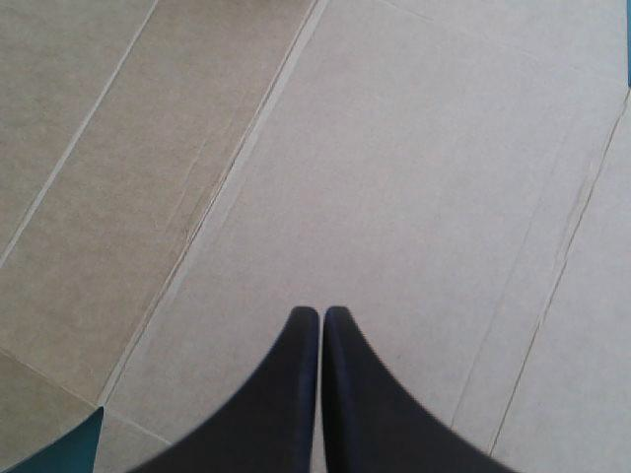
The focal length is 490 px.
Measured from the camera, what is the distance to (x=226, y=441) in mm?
66

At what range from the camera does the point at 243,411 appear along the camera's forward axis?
0.074m

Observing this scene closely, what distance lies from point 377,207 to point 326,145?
0.046 m

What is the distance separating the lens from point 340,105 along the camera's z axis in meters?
0.278

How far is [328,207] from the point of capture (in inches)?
10.39

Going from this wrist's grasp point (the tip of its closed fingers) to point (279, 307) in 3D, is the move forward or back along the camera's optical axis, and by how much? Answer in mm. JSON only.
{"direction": "forward", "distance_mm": 131}

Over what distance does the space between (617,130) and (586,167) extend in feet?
0.087

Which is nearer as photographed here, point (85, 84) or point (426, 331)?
point (426, 331)

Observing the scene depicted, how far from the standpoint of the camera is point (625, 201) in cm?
24.9

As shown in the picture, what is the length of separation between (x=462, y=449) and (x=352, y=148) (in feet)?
0.710

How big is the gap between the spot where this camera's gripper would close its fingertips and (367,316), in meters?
0.130

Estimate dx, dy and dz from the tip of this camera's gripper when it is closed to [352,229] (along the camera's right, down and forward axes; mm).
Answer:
(19, -24, 137)

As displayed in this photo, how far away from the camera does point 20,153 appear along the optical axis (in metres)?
0.294

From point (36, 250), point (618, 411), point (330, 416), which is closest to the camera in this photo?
point (330, 416)

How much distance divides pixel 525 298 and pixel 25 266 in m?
0.269

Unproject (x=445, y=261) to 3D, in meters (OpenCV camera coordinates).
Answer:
(0.067, 0.025, 0.251)

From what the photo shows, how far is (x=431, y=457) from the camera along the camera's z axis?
6.2 centimetres

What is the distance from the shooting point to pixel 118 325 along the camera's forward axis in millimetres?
260

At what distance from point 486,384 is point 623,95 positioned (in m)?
0.169

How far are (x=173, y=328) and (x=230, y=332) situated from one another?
31 mm

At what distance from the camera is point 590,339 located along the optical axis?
0.236 metres

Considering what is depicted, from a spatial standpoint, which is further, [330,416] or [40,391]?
[40,391]

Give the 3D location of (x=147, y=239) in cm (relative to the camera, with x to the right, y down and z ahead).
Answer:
(-9.2, 1.5, 27.1)

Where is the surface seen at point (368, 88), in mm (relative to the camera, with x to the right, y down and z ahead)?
(31, -72, 278)

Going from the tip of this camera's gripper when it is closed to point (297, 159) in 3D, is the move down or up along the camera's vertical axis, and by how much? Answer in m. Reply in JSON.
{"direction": "up", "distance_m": 0.063}

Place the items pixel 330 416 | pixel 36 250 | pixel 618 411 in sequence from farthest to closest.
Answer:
1. pixel 36 250
2. pixel 618 411
3. pixel 330 416

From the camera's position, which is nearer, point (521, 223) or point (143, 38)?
point (521, 223)
